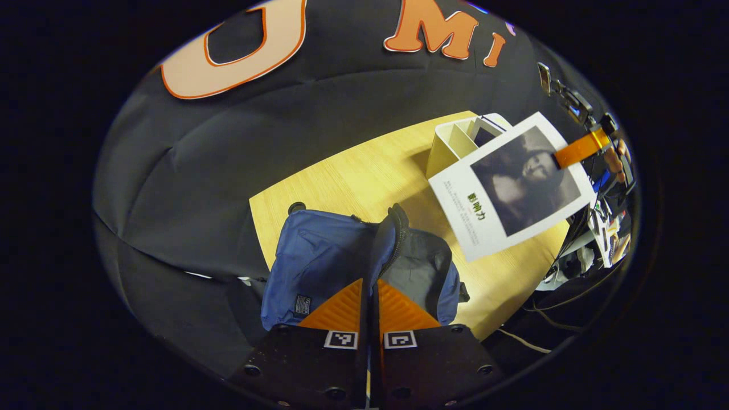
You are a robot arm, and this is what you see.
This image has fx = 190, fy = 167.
Prompt: Estimate the real-world distance between the wooden table at 353,176 and the white bookshelf at 455,139.
Response: around 333 mm

Prompt: Estimate how far from the lens the white bookshelf at 455,139 is.
Response: around 422 mm

Prompt: Need the farther of the blue schoolbag at 319,265 and the wooden table at 353,176 from the camera.
Response: the wooden table

Prompt: How far does the spot at 398,90 lie from the point of view of this shot?
Response: around 427 mm

Prompt: From this vantage point, how far off is the spot at 251,283?
Response: around 537 mm

Prompt: Find which of the spot at 247,235 and the spot at 310,73 lies farther from the camera.
Response: the spot at 247,235

Prompt: Quick check: how far is the spot at 310,73 from the blue schoolbag at 319,265?
Response: around 455 mm

